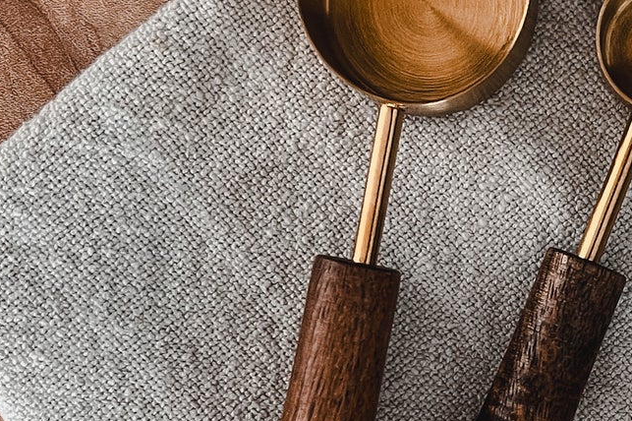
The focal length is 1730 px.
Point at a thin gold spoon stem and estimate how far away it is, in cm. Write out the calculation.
Position in the image: (377, 183)
Edge pixels: (363, 263), (391, 105)
Size in the image = √((391 − 363)² + (263 − 105)²) = 160 px
Real size ≈ 2.6 cm
Depth = focal length × real size / size in the image = 1730 × 2.6 / 160 = 28.1 cm
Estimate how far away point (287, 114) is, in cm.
30.5
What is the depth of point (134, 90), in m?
0.302
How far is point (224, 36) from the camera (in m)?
0.302
